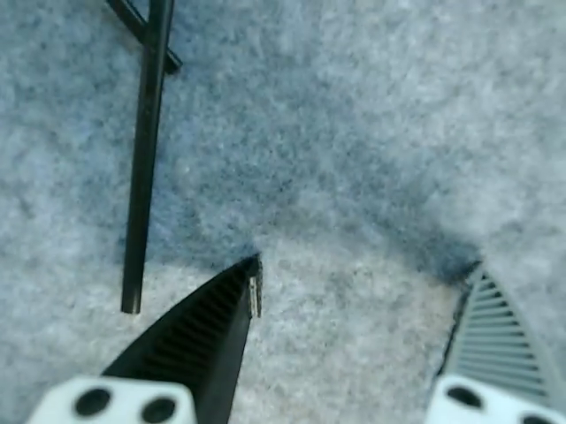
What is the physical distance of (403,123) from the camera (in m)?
0.133

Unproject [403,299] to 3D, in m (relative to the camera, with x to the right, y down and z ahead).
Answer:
(0.041, 0.030, 0.136)

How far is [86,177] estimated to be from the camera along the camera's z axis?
0.480ft

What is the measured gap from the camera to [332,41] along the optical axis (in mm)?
133

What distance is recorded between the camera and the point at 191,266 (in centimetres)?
14.3

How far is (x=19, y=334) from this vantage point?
15.4 cm

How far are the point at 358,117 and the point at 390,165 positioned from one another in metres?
0.019

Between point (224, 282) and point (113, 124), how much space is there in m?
0.073

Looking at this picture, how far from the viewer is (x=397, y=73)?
0.132 m

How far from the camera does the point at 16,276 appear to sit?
0.499 ft

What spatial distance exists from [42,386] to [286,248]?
0.110 meters

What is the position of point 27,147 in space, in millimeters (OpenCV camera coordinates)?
(-94, -23, 148)

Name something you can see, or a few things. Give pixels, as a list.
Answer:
- black cable [142, 159]

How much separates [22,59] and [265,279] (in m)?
0.119

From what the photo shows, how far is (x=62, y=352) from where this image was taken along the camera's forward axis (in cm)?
15.2
